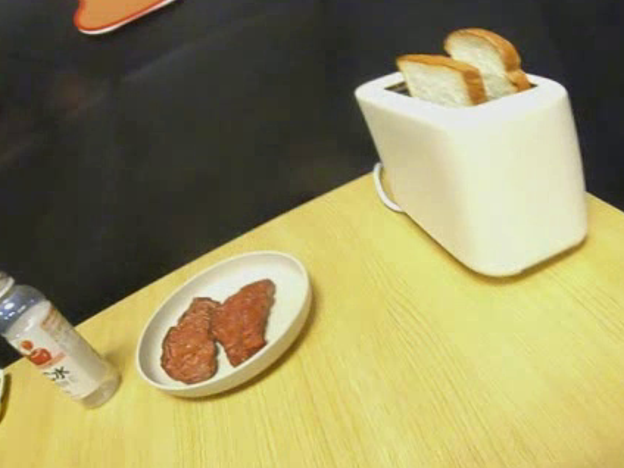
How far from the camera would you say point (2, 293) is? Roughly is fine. 38 cm
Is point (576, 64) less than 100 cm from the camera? Yes
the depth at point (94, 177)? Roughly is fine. 61 cm
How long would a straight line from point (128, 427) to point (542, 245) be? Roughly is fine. 41 cm
